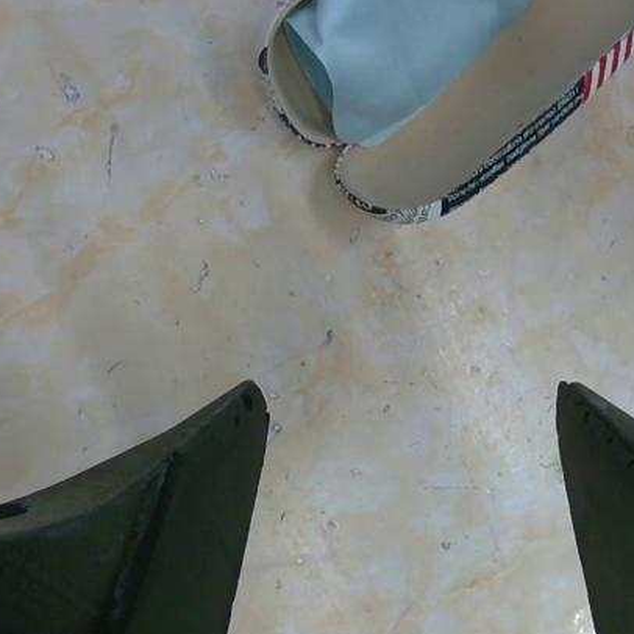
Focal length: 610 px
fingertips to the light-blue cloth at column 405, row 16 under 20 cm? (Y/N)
Y
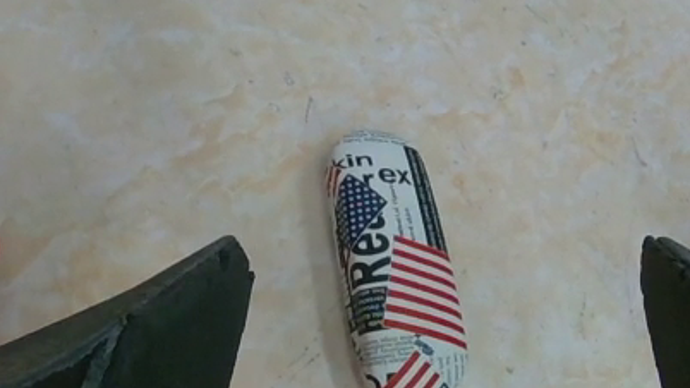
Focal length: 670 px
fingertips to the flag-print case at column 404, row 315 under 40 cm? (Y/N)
Y
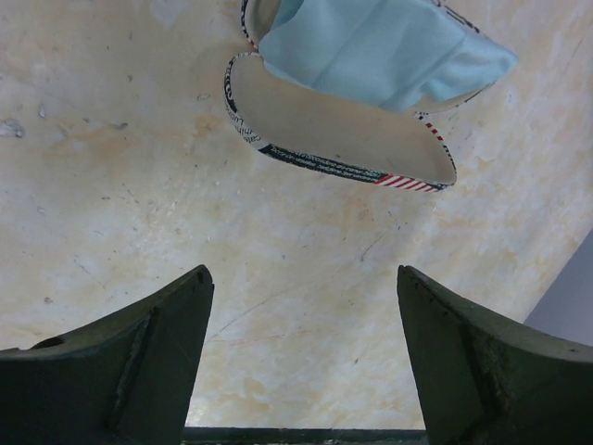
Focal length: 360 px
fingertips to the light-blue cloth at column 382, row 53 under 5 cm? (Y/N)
N
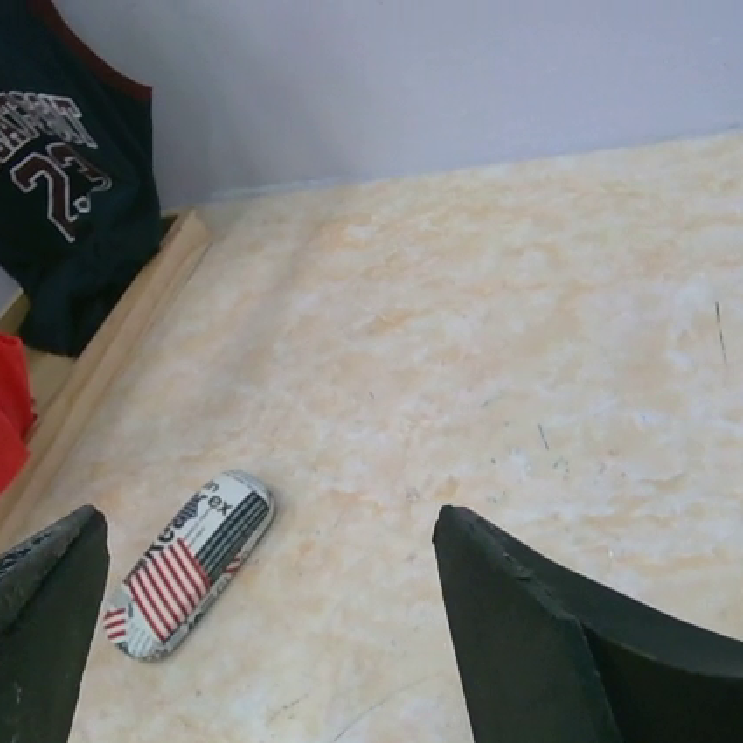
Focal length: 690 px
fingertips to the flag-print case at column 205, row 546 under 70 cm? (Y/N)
Y
